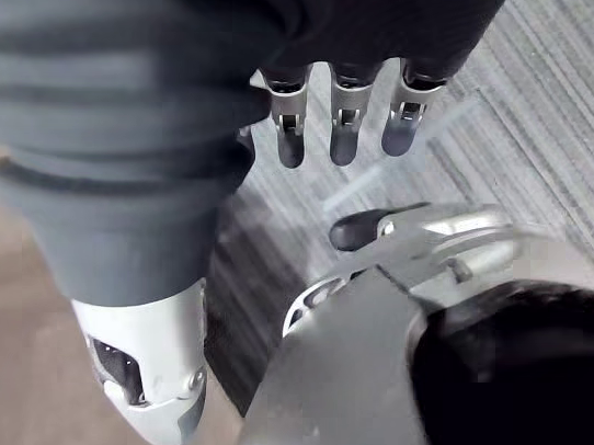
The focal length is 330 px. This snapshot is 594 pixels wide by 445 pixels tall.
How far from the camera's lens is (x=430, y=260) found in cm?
11.7

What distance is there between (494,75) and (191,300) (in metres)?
0.603

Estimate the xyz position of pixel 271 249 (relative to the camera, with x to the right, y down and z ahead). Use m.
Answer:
(-0.047, 0.049, 0.603)

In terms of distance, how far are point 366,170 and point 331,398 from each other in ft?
1.684

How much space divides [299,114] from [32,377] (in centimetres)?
33.8

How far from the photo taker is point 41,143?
0.155ft

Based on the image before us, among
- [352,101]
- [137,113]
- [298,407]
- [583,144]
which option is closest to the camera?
[137,113]

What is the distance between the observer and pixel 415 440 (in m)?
0.065

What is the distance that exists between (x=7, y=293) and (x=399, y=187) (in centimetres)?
53.1

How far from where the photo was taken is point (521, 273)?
0.100 m

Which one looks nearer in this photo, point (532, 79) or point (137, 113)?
point (137, 113)

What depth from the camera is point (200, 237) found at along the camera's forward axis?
6.5 cm

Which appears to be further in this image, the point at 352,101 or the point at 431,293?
the point at 352,101

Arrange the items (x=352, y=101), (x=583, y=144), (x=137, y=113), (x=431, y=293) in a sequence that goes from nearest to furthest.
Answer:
(x=137, y=113), (x=431, y=293), (x=352, y=101), (x=583, y=144)

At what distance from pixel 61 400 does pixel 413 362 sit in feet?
1.163

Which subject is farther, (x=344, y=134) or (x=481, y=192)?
(x=481, y=192)

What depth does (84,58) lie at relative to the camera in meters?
0.042

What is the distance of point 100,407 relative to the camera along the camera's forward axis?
0.320m

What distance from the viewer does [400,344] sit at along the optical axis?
8.5 centimetres

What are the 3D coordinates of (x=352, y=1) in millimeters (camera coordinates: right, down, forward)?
(11, -45, 69)

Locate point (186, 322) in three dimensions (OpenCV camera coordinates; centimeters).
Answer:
(-2.4, 2.2, 7.2)

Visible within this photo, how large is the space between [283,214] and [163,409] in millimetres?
521

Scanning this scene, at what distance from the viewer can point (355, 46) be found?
0.094m
